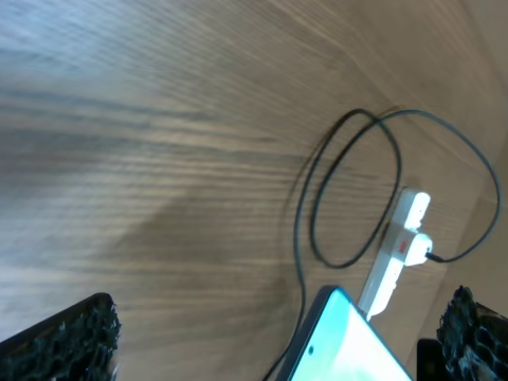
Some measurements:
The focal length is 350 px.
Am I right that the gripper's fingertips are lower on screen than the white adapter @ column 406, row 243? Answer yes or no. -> yes
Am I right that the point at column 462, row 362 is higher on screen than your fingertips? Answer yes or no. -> no
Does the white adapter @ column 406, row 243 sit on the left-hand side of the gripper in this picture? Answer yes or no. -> no
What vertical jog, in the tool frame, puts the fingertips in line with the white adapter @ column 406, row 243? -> 21.1 centimetres down
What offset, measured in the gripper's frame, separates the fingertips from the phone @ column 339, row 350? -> 2.7 centimetres to the right, 7.6 centimetres down, 4.9 centimetres forward
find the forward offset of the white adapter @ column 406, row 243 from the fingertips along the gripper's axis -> 33.5 centimetres
